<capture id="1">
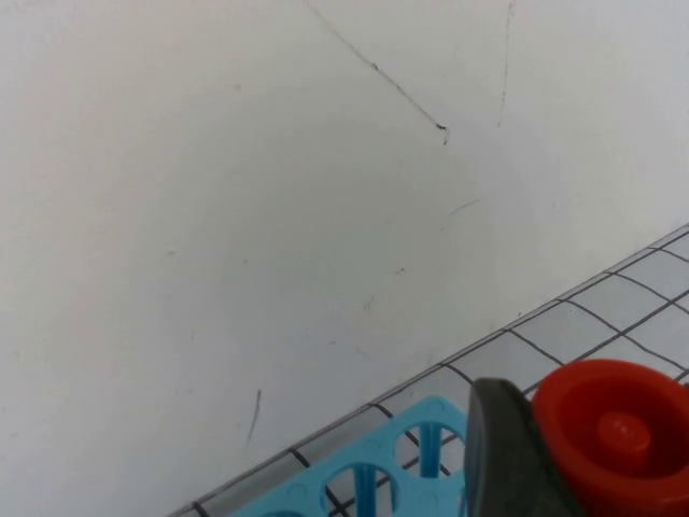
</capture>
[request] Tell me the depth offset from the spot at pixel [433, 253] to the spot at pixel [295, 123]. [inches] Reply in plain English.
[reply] Approximately -3 inches.
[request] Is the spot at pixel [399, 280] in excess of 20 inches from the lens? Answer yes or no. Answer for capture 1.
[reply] no
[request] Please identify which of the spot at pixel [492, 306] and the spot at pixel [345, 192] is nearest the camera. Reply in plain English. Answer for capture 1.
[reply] Should be the spot at pixel [345, 192].
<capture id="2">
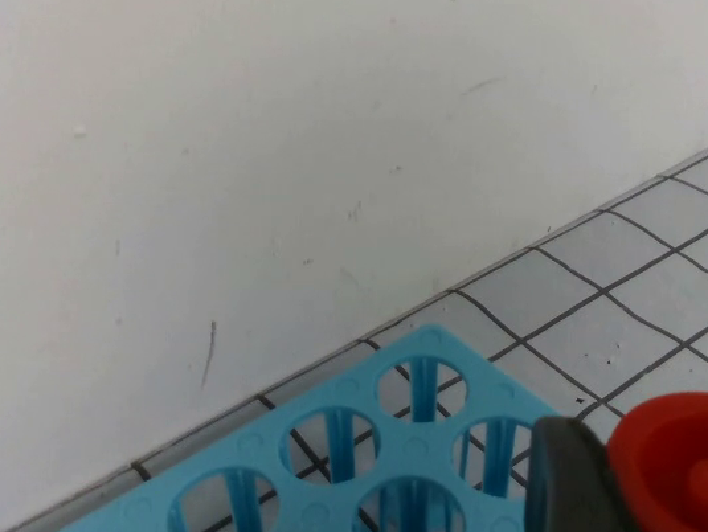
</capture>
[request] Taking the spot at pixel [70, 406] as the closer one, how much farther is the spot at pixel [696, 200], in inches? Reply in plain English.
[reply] by 7 inches
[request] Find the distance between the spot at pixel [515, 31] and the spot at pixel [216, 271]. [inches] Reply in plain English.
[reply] Roughly 6 inches.
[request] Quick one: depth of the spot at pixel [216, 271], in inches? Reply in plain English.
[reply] That's 11 inches.
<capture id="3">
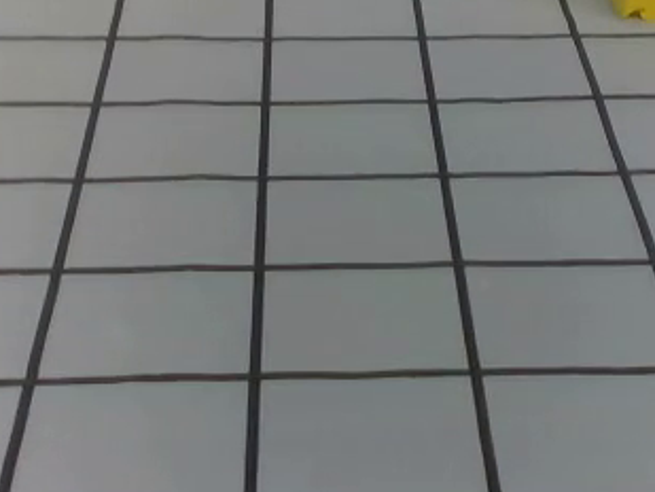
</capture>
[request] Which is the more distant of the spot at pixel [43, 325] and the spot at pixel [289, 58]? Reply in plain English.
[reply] My answer is the spot at pixel [289, 58].
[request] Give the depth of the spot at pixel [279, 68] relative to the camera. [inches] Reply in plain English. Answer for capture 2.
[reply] About 10 inches from the camera.
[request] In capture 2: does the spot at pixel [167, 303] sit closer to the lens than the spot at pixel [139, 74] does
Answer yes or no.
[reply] no
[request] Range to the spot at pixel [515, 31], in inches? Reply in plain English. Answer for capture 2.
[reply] Depth: 12 inches.
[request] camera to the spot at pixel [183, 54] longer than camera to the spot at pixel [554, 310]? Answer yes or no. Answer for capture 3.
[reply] yes
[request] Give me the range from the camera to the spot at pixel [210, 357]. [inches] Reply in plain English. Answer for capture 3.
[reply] Approximately 12 inches.
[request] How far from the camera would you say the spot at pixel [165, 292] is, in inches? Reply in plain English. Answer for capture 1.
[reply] About 10 inches from the camera.
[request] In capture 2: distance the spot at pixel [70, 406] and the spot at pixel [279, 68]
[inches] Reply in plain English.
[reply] It comes to 5 inches.
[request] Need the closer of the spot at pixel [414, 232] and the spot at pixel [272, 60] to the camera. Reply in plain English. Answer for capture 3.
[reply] the spot at pixel [414, 232]
